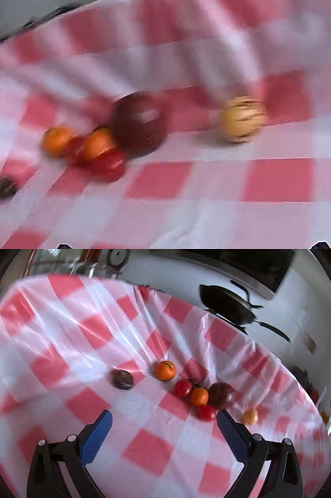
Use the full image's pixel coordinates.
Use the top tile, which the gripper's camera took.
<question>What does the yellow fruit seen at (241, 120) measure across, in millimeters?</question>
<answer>52 millimeters</answer>
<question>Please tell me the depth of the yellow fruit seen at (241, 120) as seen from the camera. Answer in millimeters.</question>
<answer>294 millimeters</answer>
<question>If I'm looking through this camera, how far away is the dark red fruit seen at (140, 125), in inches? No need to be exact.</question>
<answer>13 inches</answer>
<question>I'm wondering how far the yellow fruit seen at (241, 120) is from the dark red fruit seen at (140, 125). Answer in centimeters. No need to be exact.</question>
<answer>10 centimeters</answer>
